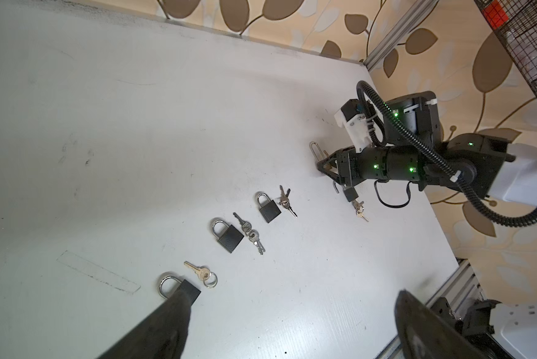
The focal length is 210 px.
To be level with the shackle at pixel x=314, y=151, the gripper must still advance 41 centimeters.
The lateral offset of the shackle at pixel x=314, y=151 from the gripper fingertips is 6 centimeters right.
